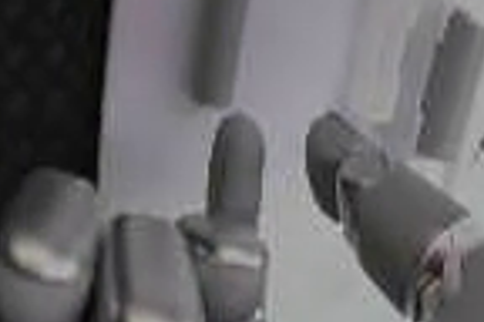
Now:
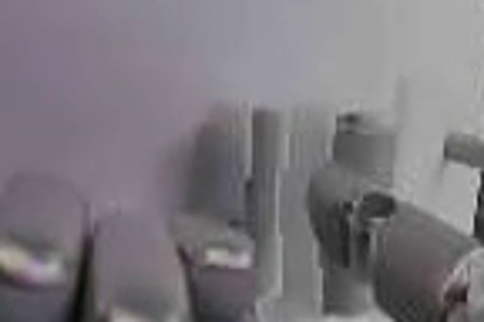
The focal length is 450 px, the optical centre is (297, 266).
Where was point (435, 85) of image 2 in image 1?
out of view
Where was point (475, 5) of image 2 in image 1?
out of view
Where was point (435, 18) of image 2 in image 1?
out of view
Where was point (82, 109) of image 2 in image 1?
out of view
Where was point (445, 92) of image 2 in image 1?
out of view
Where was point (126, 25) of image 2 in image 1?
out of view
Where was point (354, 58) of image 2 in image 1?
out of view
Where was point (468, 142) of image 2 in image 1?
out of view
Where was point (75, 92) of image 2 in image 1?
out of view
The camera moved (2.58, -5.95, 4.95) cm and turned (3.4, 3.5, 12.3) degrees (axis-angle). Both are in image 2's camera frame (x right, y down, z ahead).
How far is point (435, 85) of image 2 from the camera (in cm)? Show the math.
Match in image 1: out of view, so can't triangulate
Depth ~ 24.7 cm
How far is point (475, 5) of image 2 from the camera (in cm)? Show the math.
Match in image 1: out of view, so can't triangulate
Depth ~ 27.5 cm
